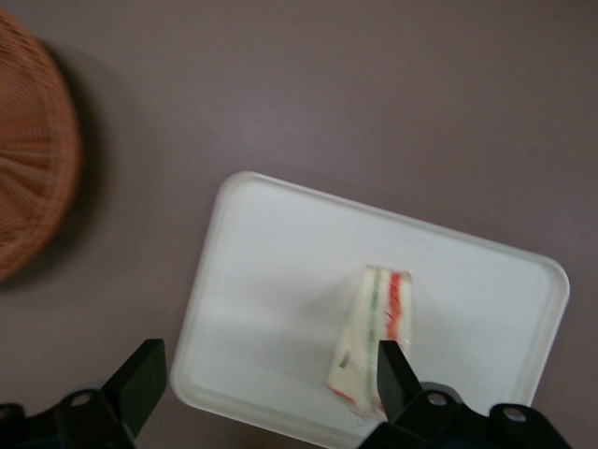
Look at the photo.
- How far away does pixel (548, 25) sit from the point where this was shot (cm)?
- 36.7 cm
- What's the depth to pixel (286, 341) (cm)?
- 39.7 cm
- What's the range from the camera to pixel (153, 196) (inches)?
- 15.6 in
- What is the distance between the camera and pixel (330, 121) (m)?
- 0.384 m
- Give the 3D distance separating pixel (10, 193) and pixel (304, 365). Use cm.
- 36.8 cm
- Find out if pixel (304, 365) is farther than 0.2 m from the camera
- yes
